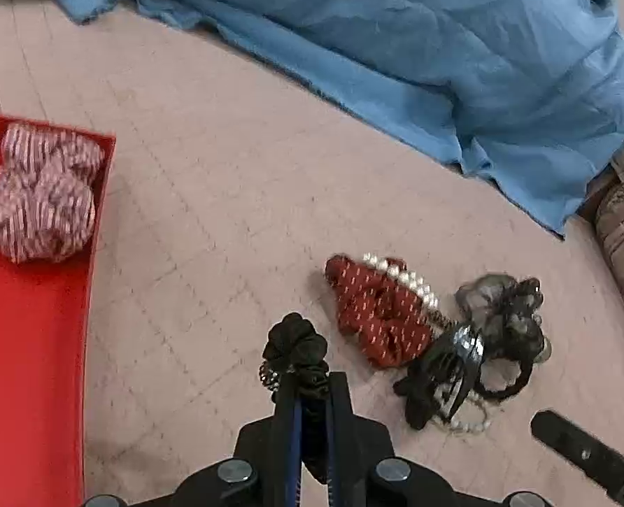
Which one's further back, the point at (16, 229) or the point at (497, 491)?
point at (497, 491)
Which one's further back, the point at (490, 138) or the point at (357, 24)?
point at (490, 138)
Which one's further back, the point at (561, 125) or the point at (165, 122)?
point at (561, 125)
